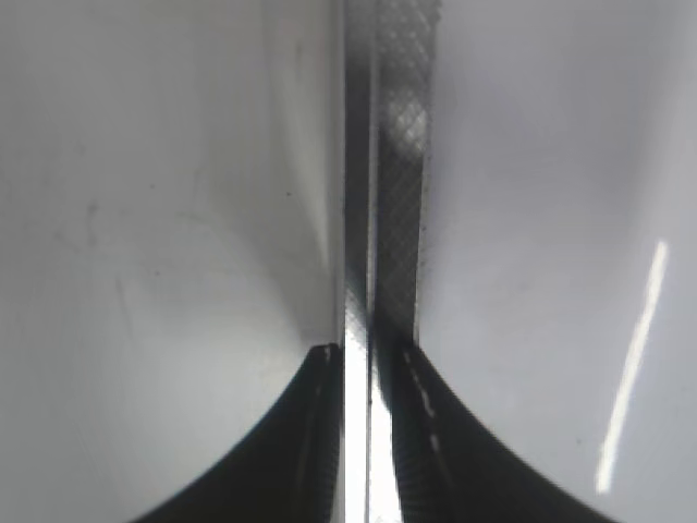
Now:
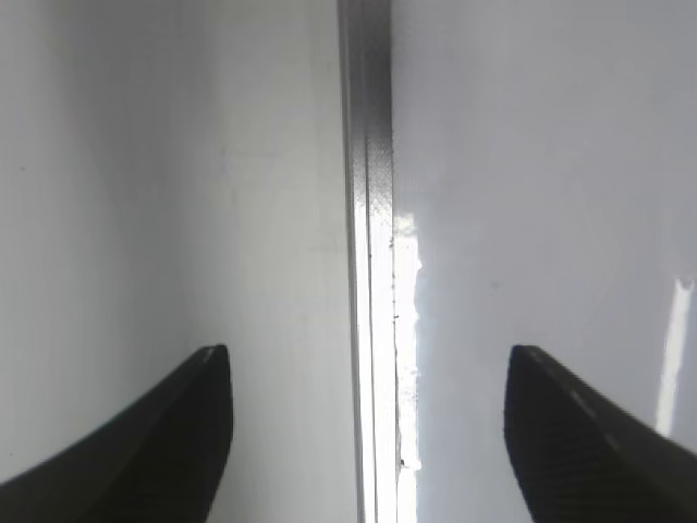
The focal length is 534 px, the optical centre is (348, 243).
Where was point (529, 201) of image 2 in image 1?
[675, 308]
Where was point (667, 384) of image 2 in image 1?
out of view
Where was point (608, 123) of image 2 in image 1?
out of view
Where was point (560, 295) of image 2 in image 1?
[690, 447]
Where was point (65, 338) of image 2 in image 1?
out of view
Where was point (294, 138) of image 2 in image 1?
[241, 185]
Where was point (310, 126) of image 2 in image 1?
[274, 164]
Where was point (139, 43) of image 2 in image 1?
out of view
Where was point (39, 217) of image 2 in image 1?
out of view
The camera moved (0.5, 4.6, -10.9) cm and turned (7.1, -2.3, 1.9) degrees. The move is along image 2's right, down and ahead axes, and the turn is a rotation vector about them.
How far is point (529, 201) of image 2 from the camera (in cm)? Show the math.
Match in image 1: (675, 308)
Lens distortion: small
Corrected for the turn = (675, 308) rotated by (-7.1, 2.3, -1.9) degrees = (716, 367)
Shift in x = 716 - 529 = 187 px
Pixels from centre = 716 - 348 = 368 px
Depth = (focal length * move right - pixels from centre * move ahead) / shift = (534 * 0.5 - 368 * (-10.9)) / 187 = (267 - (-4011.2)) / 187 = 4278.2 / 187 = 22.9 cm
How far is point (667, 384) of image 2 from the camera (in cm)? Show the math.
Match in image 1: out of view, so can't triangulate
Depth by eye ~ 26.0 cm
